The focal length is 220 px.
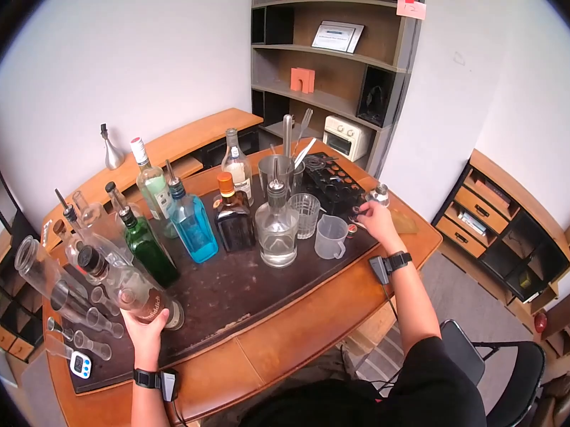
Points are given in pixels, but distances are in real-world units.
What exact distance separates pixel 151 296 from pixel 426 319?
0.53m

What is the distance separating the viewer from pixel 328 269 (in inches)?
20.45

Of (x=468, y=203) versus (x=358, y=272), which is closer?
(x=358, y=272)

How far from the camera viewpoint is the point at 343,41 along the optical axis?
3.436ft

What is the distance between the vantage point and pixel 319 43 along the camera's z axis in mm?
1166

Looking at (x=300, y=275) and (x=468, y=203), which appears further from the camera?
(x=468, y=203)

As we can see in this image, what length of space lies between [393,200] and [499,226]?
1068mm

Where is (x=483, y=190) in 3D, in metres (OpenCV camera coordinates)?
(1.228, -0.158, 0.939)

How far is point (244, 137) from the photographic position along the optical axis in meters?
1.49

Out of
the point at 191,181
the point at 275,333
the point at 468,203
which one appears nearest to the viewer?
the point at 275,333

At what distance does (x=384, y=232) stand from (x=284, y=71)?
1.58 meters

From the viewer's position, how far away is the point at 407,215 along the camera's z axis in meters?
0.62

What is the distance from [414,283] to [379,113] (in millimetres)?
994

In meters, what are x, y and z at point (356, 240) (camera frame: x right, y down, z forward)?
(0.197, 0.073, 0.580)

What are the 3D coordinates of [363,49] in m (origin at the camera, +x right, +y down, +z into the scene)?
(0.479, -1.051, 1.034)

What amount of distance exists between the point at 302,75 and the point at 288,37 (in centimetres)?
45.9

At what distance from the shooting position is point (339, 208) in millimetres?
628

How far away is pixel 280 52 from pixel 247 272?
5.575 feet

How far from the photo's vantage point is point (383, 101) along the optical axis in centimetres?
100.4

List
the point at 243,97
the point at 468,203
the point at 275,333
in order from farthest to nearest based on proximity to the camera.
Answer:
the point at 243,97
the point at 468,203
the point at 275,333

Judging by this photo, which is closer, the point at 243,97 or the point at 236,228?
the point at 236,228

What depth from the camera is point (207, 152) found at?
133.7 centimetres

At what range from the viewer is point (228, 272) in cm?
51.5
